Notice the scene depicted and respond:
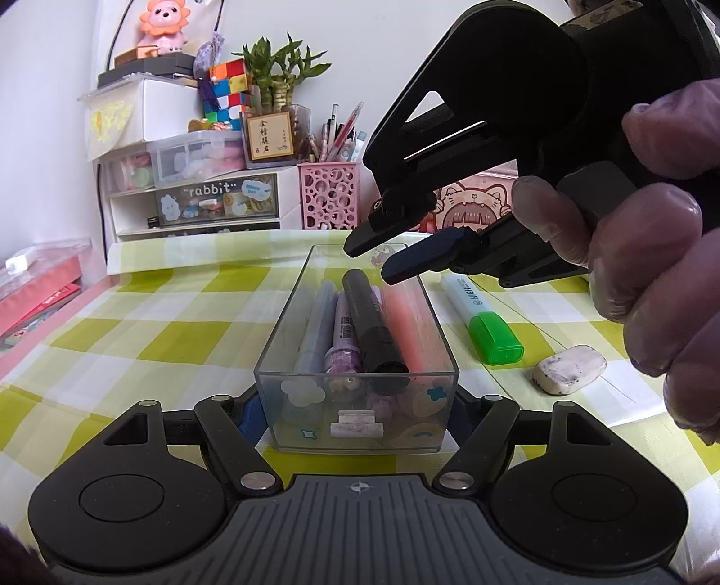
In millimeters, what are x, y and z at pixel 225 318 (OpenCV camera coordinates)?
(-103, 11, 247)

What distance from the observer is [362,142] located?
1.245 feet

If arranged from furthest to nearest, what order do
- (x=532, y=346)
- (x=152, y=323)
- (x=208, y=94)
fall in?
1. (x=208, y=94)
2. (x=152, y=323)
3. (x=532, y=346)

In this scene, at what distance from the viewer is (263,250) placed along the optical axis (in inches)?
12.69

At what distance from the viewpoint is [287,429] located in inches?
4.82

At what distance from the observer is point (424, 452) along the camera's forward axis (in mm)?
128

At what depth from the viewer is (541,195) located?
0.260ft

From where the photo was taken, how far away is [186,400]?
16.2 centimetres

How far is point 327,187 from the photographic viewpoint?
0.401 m

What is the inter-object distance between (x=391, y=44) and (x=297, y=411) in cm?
47.8

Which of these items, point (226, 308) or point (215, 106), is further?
point (215, 106)

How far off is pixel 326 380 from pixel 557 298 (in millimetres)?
252

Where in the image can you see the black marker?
[371, 329]

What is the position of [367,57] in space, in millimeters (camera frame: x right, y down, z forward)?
(13, -343, 378)

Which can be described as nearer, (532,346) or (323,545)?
(323,545)

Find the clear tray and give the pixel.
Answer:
(356, 405)

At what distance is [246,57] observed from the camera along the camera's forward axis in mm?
326

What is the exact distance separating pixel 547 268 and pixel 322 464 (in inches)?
5.38

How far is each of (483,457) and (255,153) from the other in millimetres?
417
